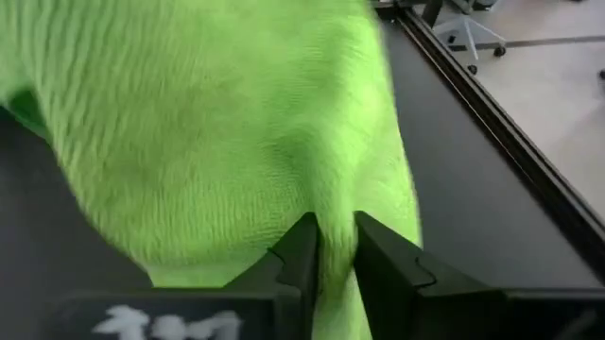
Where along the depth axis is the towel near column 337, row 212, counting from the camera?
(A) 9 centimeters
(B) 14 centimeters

A

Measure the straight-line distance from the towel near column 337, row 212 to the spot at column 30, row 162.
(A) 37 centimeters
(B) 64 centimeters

A

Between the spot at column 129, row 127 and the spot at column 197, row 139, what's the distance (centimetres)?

2 centimeters

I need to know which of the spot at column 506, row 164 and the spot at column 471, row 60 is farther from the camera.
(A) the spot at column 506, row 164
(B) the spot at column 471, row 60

B

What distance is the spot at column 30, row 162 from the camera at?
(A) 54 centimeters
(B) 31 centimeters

B

